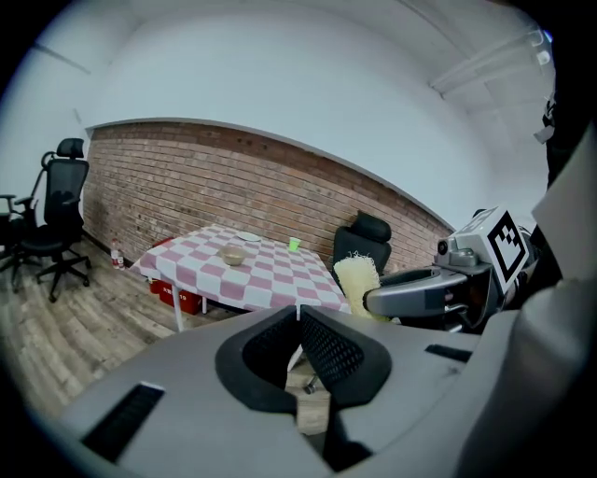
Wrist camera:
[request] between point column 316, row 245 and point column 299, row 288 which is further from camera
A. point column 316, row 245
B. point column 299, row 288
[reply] A
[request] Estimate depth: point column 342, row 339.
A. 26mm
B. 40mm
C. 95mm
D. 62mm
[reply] D
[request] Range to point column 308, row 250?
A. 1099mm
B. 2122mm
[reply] A
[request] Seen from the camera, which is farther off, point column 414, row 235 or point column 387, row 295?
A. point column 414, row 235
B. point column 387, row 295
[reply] A
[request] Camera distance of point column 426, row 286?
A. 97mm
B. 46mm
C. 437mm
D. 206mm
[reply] A
